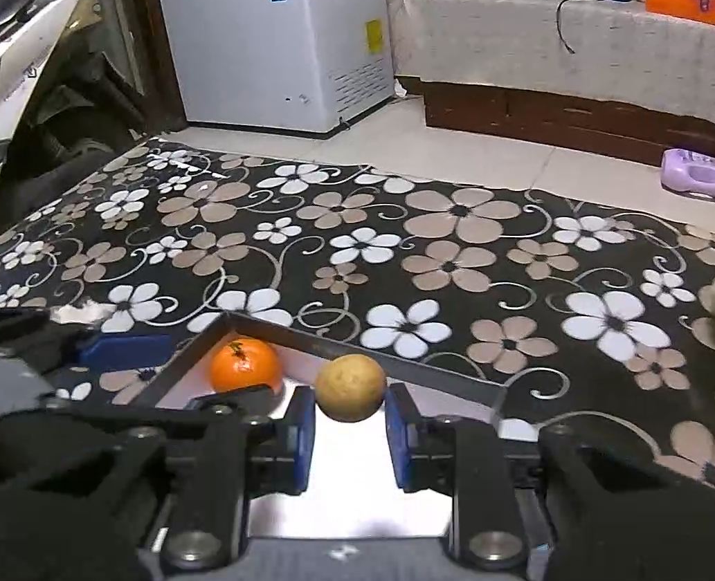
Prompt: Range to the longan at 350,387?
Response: 5 inches

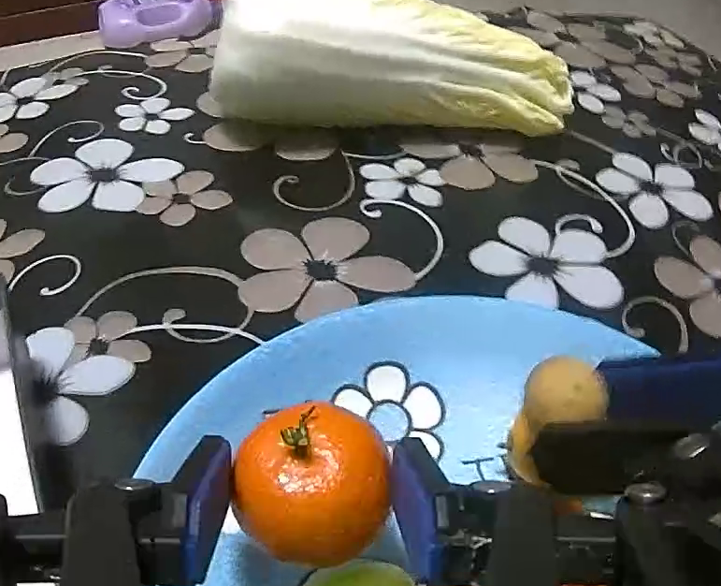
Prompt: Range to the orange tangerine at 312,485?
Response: 6 inches

